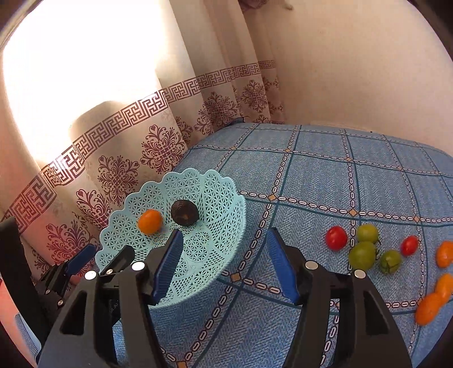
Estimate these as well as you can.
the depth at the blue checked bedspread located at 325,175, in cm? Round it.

26 centimeters

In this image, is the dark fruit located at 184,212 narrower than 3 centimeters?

no

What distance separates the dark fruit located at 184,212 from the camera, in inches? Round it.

10 inches

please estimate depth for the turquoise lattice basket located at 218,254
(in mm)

204 millimeters

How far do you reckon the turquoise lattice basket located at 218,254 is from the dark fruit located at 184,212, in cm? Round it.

8 centimeters

